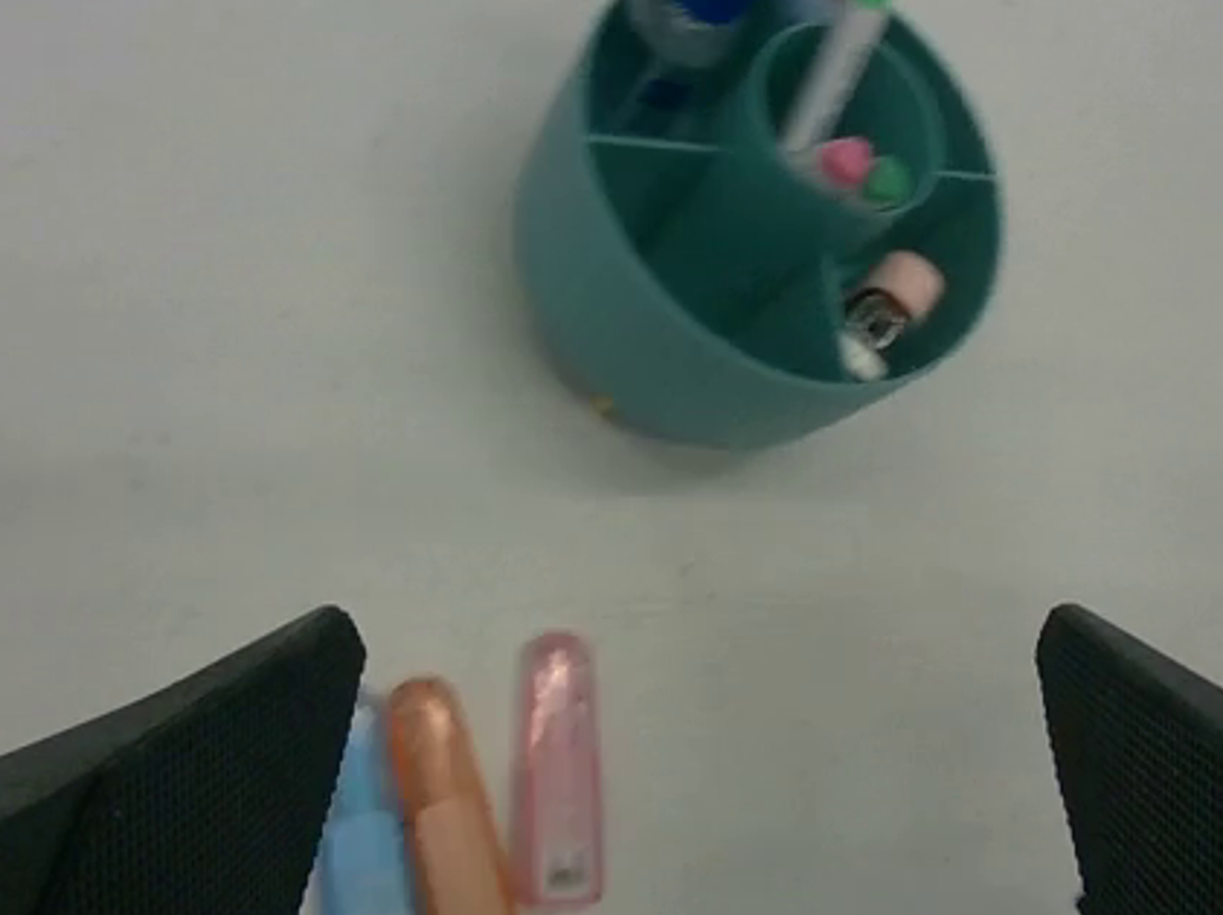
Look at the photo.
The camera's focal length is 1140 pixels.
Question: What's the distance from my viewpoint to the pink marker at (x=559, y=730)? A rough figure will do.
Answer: about 35 cm

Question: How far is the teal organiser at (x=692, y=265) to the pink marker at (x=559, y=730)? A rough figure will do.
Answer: about 15 cm

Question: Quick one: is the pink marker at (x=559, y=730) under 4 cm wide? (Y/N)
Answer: Y

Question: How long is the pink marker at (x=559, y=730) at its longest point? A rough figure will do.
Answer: about 8 cm

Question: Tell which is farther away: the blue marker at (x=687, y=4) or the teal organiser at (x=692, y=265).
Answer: the teal organiser

